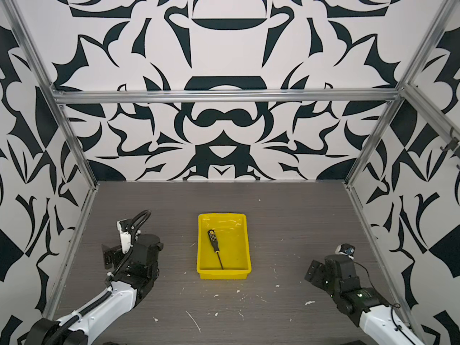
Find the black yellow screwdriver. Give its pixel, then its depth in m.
(212, 235), 1.018 m
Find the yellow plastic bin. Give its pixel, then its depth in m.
(231, 230), 1.070 m
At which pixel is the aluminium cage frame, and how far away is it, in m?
(406, 93), 0.898 m
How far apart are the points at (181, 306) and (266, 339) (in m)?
0.281
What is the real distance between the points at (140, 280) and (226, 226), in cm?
49.9
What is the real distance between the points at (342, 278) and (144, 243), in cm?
48.0
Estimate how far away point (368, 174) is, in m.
1.151
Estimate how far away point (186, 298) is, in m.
0.899
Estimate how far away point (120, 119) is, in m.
1.040
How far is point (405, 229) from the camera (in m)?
0.934
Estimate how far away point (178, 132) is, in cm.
109.3
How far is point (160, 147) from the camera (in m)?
1.139
